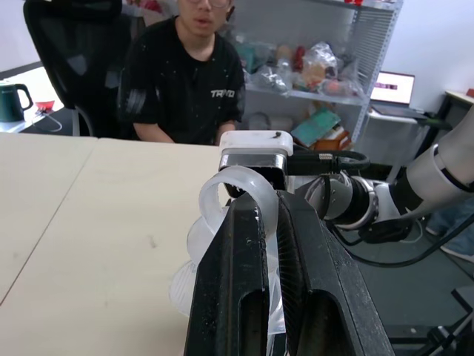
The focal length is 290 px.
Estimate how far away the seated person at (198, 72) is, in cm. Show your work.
True size ≈ 42.4 cm
Endpoints: (122, 72), (243, 72)
Size in the image = 243 - 122 = 121 px
Depth = focal length × true size / size in the image = 290 × 42.4 / 121 = 101.6 cm
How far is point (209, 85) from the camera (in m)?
1.011
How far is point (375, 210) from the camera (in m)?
0.335
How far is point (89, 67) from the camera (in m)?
1.023
